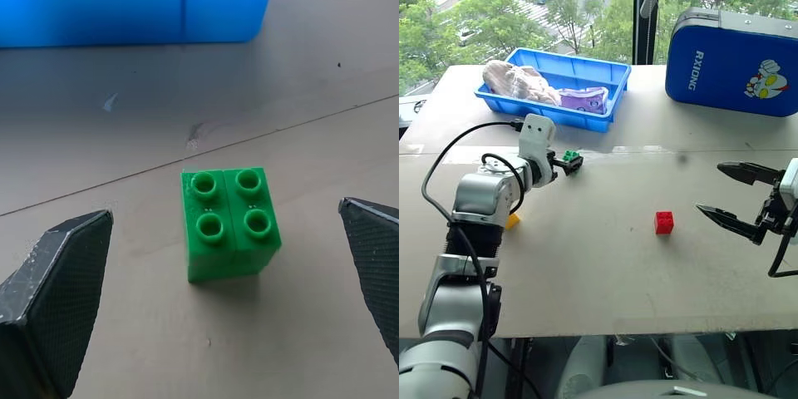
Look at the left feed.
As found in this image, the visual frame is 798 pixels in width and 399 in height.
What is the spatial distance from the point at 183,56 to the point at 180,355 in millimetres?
176

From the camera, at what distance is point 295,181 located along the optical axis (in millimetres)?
170

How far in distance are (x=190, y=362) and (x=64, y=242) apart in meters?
0.079

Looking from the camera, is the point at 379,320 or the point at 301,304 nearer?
the point at 379,320

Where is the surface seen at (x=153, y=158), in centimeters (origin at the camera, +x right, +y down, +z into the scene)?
(-2.4, -2.1, 17.2)

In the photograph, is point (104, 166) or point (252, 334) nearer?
point (252, 334)

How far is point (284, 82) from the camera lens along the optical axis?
207mm

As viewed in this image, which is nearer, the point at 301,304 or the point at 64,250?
the point at 64,250

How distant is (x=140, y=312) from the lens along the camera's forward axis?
132mm

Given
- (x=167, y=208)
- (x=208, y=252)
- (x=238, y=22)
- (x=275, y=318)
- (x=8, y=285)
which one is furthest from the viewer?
(x=238, y=22)

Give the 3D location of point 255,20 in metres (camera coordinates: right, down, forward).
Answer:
(0.035, -0.111, 0.203)

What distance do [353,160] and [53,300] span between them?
16.7cm

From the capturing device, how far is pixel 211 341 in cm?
12.8

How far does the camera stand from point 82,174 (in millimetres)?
164

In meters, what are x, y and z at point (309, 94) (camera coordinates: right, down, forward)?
(0.068, -0.065, 0.203)

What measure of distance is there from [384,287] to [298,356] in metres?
0.060

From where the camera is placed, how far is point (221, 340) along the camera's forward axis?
12.8cm

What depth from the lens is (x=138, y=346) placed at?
12.5 centimetres

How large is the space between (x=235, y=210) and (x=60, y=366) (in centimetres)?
7.3

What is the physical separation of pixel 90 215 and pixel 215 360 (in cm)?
7.5

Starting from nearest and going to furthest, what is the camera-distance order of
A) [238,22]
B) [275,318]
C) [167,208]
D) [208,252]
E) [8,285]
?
[8,285] → [208,252] → [275,318] → [167,208] → [238,22]

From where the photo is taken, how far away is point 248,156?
17.7 centimetres

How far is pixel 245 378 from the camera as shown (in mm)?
121
